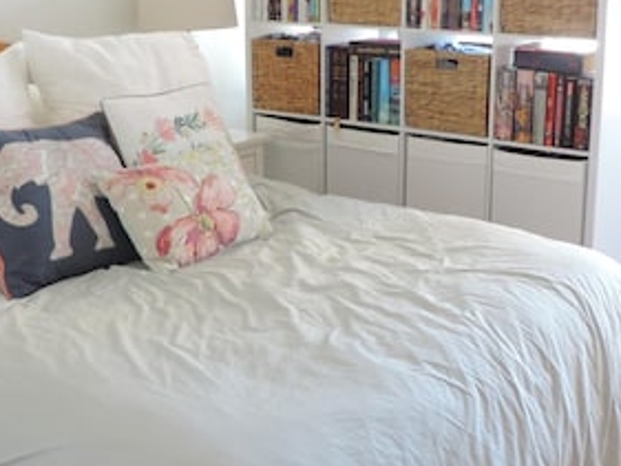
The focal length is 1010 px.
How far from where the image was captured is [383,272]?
2.07m

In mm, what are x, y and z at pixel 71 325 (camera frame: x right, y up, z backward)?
(-428, -165, -1805)

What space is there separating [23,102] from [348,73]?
4.59ft

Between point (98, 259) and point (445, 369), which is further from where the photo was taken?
point (98, 259)

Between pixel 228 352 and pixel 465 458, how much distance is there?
1.36ft

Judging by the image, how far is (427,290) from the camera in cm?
195

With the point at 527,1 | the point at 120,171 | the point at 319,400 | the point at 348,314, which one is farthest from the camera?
the point at 527,1

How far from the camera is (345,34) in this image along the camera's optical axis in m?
3.57

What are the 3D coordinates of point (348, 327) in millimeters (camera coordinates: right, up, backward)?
(65, -166, -1780)

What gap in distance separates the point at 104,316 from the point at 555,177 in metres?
1.76

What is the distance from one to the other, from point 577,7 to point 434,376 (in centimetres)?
172

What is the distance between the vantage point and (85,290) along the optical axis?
6.57ft

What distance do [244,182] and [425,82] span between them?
115 centimetres

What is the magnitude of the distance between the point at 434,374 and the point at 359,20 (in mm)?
2017

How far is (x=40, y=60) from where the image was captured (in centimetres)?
246

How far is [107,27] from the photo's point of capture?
11.2ft

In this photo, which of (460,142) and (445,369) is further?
(460,142)

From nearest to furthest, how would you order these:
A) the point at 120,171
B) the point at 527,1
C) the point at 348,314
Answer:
the point at 348,314 → the point at 120,171 → the point at 527,1

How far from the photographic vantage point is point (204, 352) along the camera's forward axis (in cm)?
167

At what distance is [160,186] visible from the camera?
7.13ft

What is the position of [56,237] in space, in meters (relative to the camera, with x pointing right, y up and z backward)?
(-0.52, -0.01, -2.04)

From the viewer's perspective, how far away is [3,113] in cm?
230

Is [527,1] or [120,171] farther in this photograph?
[527,1]
